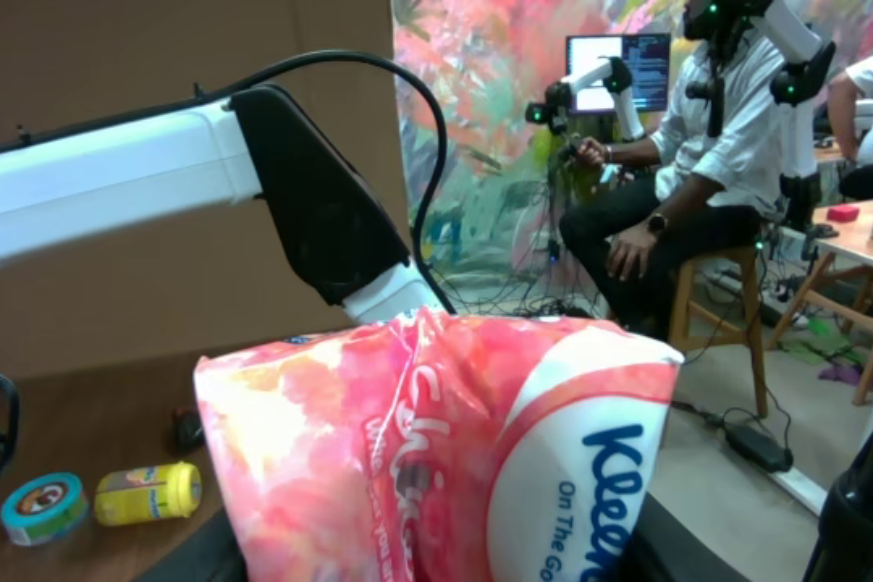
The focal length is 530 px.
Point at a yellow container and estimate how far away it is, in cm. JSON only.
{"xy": [147, 493], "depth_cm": 54.2}
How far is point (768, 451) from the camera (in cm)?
149.1
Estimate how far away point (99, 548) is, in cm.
53.9
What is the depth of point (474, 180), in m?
2.280
